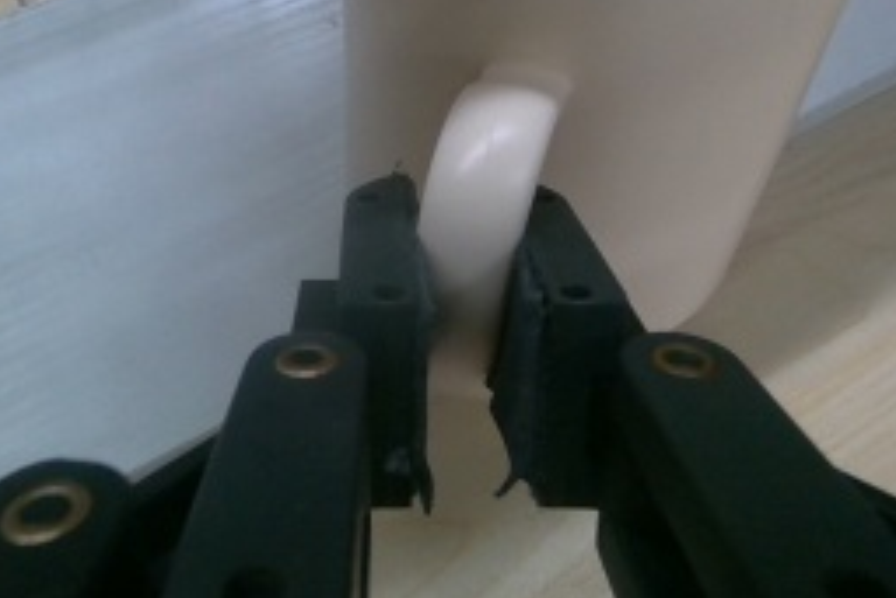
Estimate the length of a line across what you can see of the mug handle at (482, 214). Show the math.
True size ≈ 1.2 cm
Edge pixels: (424, 197), (522, 226)
Size in pixels = sqrt((522 - 424)^2 + (226 - 197)^2) = 102 px
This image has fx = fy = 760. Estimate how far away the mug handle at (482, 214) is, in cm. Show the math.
Depth = focal length * true size / size in pixels = 760 * 1.2 / 102 = 8.9 cm
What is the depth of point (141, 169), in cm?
20.1
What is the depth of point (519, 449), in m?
0.084
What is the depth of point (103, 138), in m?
0.208
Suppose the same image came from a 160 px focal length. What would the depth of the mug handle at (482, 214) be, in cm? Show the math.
Depth = focal length * true size / size in pixels = 160 * 1.2 / 102 = 1.9 cm
